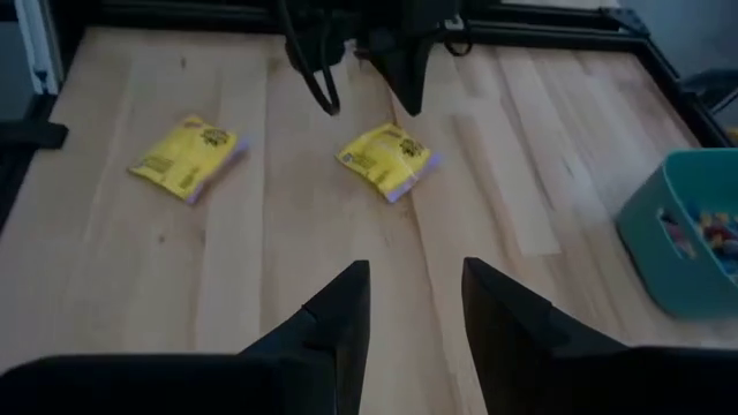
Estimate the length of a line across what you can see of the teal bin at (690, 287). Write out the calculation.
Physical size: about 14.4 cm
Opposite edges: (676, 152), (676, 316)
Apparent size = 316 - 152 = 164 px
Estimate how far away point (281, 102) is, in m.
0.400
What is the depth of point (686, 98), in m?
0.483
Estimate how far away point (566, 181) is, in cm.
40.0
